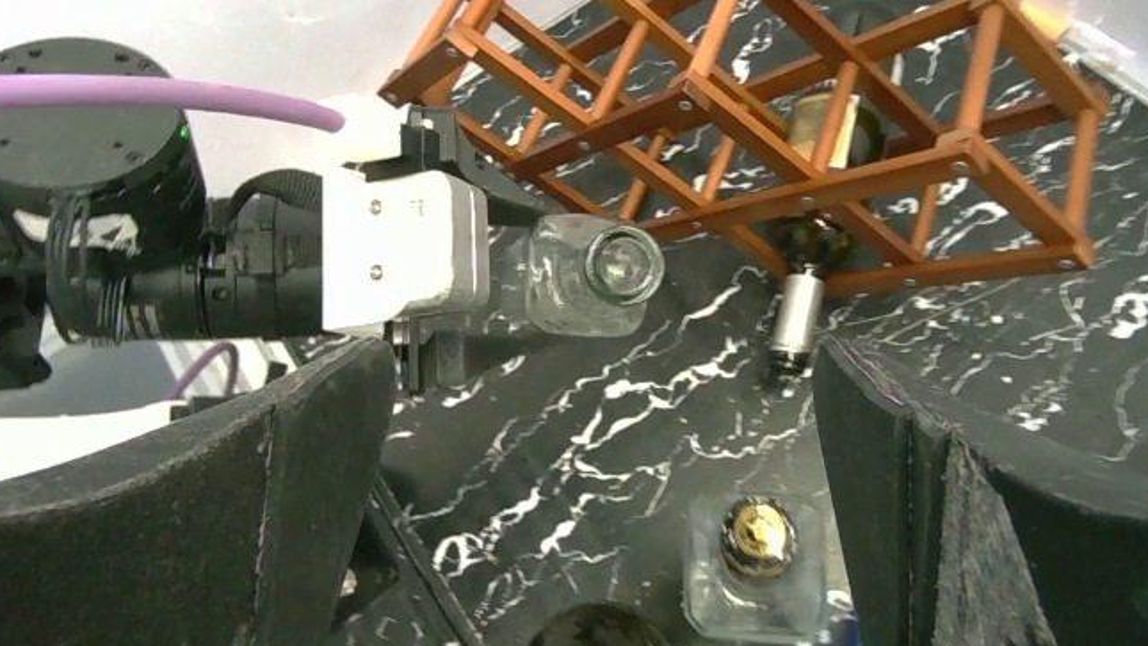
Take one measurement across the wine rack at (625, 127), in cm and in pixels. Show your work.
Actual span ≈ 43.1 cm
Opposite edges: (413, 51), (1090, 167)
Apparent span = sqrt((1090 - 413)^2 + (167 - 51)^2) = 687 px
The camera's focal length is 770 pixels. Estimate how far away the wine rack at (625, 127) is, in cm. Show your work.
Distance from the camera = focal length * actual span / apparent span = 770 * 43.1 / 687 = 48.3 cm
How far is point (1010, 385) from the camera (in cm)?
57.3
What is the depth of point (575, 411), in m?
0.600
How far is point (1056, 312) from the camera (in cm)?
59.5
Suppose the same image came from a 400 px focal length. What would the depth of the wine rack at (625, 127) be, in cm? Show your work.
Distance from the camera = focal length * actual span / apparent span = 400 * 43.1 / 687 = 25.1 cm
